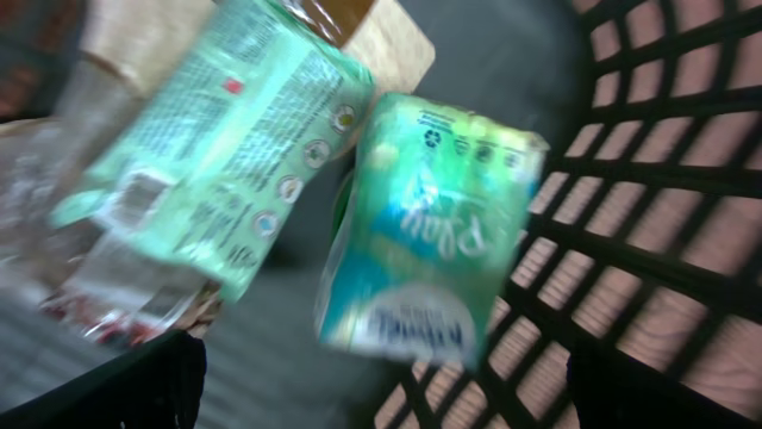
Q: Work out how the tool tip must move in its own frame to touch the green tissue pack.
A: Looks like 0.5 in to the right, 0.9 in up and 1.0 in forward.
